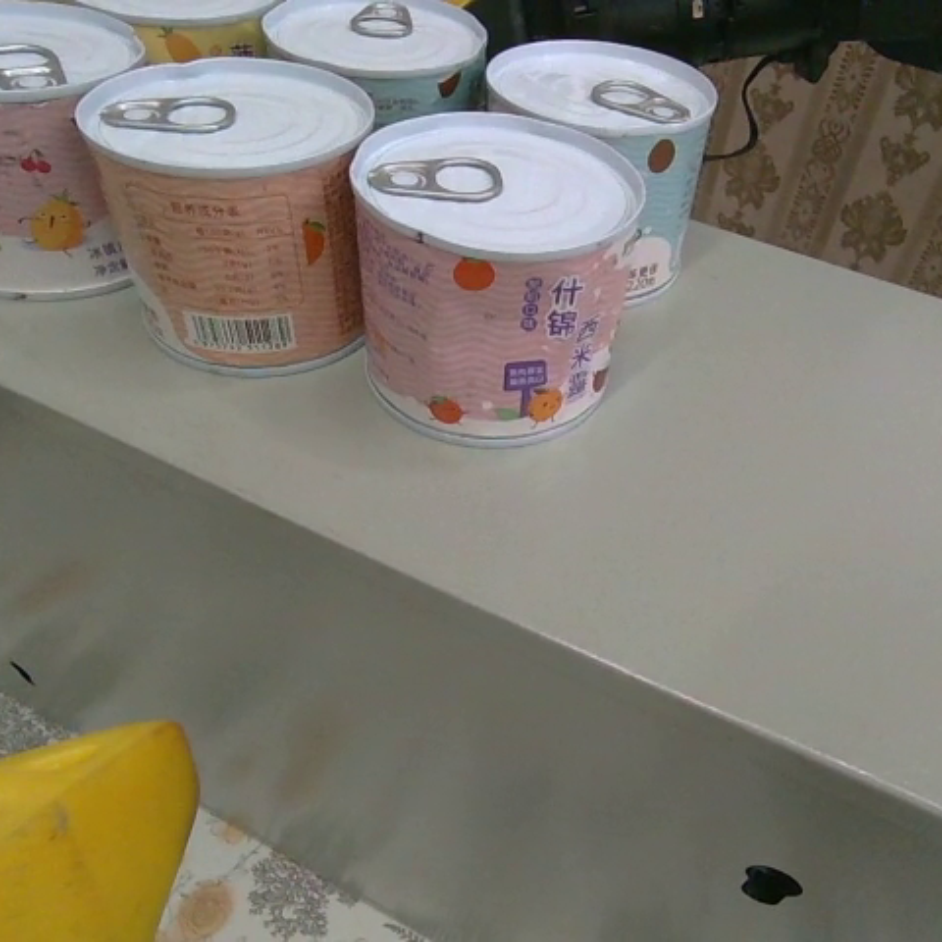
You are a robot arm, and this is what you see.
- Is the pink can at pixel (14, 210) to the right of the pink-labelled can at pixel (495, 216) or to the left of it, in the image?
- left
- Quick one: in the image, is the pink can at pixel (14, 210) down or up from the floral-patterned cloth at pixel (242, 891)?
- up
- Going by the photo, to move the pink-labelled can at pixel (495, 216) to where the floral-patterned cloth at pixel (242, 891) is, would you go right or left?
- left
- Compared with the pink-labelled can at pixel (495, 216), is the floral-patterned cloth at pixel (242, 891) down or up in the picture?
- down
